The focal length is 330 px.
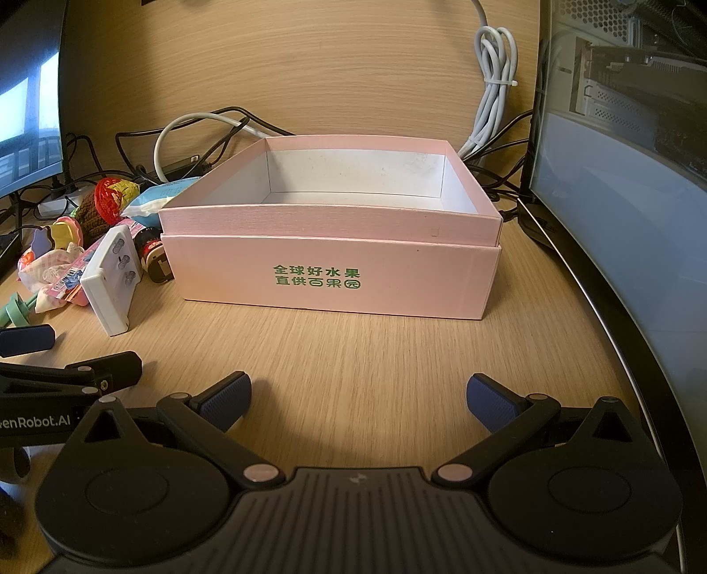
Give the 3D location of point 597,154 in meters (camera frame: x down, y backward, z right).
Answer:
(-0.104, -0.161, 0.173)

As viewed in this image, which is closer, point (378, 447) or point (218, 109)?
point (378, 447)

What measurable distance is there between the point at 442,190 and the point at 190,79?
34.6cm

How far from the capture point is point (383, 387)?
154 millimetres

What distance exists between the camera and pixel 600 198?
0.163m

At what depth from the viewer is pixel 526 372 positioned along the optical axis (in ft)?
0.511

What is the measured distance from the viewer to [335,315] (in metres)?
0.194

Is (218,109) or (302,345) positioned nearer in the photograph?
(302,345)

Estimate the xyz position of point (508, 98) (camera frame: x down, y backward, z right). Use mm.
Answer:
(-227, -278, 179)

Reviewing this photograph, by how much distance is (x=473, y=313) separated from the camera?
17.7cm

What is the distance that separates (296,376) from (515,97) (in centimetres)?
35.5

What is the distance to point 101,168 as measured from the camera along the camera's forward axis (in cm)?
40.4

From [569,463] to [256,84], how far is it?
432 millimetres

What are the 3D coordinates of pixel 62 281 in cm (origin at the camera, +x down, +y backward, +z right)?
(-2.1, -20.1, -23.3)

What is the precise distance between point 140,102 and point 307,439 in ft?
1.613

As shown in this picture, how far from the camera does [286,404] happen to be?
0.147 m

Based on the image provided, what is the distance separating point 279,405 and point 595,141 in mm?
258

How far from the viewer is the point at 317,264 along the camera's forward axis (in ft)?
0.573

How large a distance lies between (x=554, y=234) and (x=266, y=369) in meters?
0.237

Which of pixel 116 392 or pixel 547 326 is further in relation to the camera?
pixel 547 326

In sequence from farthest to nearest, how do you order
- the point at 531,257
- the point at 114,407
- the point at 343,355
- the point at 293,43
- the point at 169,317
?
the point at 293,43 > the point at 531,257 > the point at 169,317 > the point at 343,355 > the point at 114,407

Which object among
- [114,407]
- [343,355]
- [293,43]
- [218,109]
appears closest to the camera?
[114,407]

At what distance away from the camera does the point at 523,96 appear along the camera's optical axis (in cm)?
27.1
